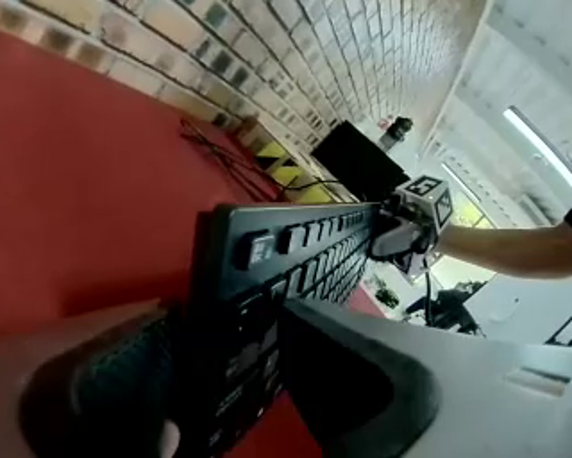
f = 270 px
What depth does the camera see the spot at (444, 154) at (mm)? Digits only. 5618
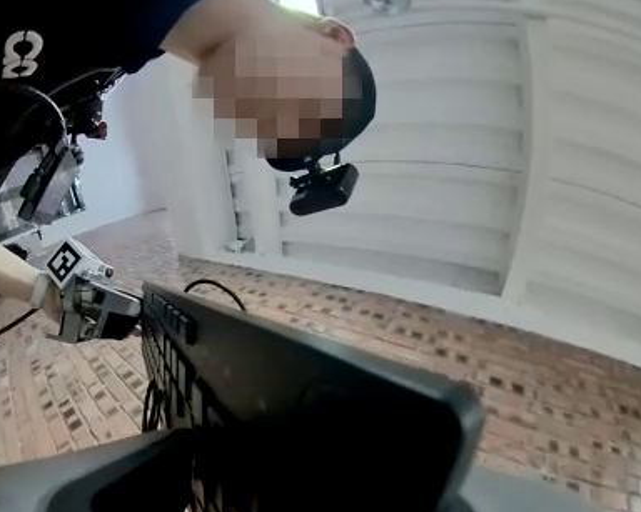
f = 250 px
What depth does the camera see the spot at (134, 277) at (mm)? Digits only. 1529
